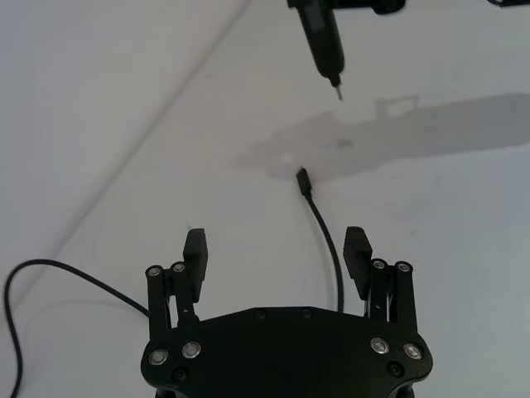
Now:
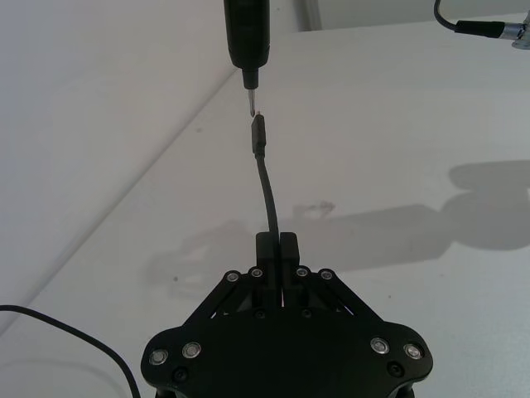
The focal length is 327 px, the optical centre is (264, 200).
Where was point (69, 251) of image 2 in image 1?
[86, 208]
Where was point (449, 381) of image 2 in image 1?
[477, 317]
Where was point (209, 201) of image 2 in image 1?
[220, 148]
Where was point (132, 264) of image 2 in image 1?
[146, 216]
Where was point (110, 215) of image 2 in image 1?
[122, 170]
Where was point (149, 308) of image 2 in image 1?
[164, 257]
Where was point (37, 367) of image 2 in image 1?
[65, 316]
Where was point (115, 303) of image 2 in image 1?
[132, 254]
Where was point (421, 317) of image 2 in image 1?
[448, 252]
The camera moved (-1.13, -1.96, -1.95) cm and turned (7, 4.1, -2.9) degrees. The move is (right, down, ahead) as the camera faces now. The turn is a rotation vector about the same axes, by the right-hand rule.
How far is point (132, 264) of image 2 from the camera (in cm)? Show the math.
In image 1: (146, 216)
Lens distortion: small
Without the rotation = (146, 216) rotated by (-7, -4.1, 2.9) degrees = (115, 251)
Shift in x = 115 - 132 = -17 px
Pixels from centre = 115 - 264 = -149 px
Depth = (focal length × move right - pixels from centre × move ahead) / shift = (327 × (-1.13) - (-149) × (-1.95)) / (-17) = (-369.51 - 290.55) / (-17) = -660.06 / (-17) = 38.8 cm
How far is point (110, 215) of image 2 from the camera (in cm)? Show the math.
In image 1: (122, 170)
Lens distortion: small
Without the rotation = (122, 170) rotated by (-7, -4.1, 2.9) degrees = (95, 202)
Shift in x = 95 - 110 = -15 px
Pixels from centre = 95 - 264 = -169 px
Depth = (focal length × move right - pixels from centre × move ahead) / shift = (327 × (-1.13) - (-169) × (-1.95)) / (-15) = (-369.51 - 329.55) / (-15) = -699.06 / (-15) = 46.6 cm
